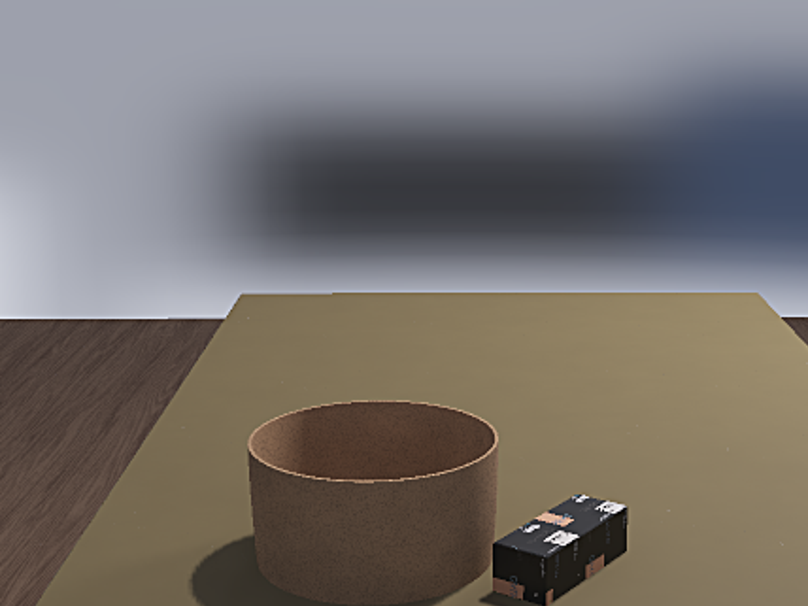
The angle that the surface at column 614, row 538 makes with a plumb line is 0°.
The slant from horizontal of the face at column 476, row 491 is 89°.
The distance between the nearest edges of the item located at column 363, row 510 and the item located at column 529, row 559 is 20 mm.
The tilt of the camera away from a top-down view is 77°.
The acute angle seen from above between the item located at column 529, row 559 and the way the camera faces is 38°.
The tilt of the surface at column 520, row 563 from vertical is 0°.
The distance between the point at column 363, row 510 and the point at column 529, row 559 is 124 mm.
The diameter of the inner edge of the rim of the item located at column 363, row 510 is 184 mm.
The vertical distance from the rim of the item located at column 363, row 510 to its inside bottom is 88 mm.
